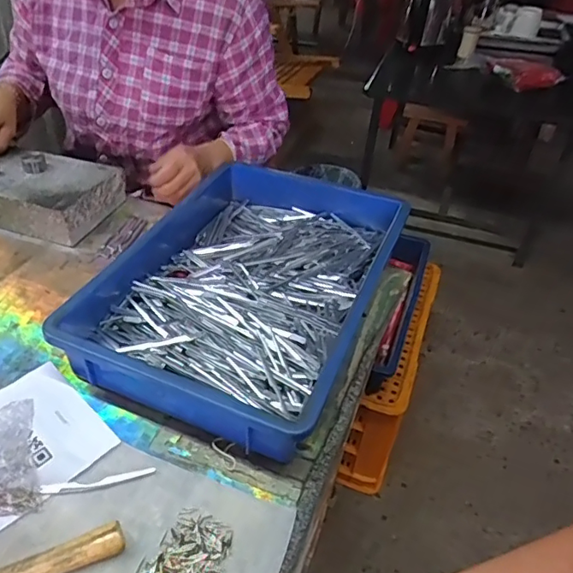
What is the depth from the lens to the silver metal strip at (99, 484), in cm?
48.7
